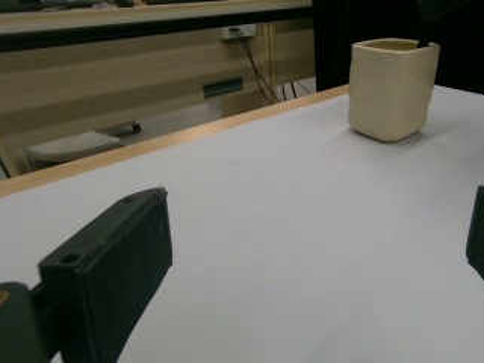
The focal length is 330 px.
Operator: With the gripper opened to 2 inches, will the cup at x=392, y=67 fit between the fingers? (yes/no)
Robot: no
